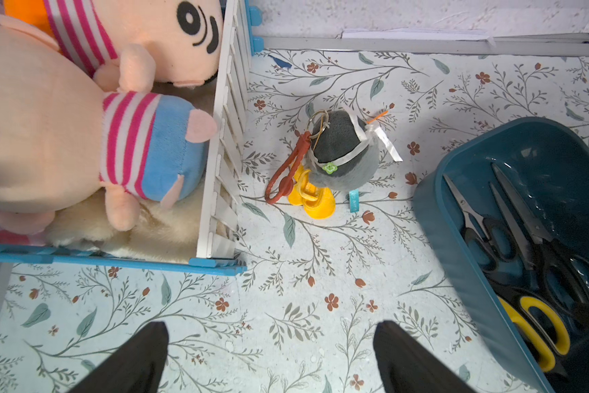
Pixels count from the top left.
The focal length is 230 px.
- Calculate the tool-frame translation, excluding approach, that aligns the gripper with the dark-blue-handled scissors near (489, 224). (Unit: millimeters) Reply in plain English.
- You'd move 244 millimeters right and 51 millimeters down.
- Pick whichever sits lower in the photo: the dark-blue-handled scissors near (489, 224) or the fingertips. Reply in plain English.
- In the photo, the fingertips appear lower than the dark-blue-handled scissors near (489, 224).
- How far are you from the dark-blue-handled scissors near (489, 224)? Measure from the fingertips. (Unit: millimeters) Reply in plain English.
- Roughly 297 millimeters.
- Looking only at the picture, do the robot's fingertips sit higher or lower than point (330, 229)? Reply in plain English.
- In the picture, the robot's fingertips appear lower than point (330, 229).
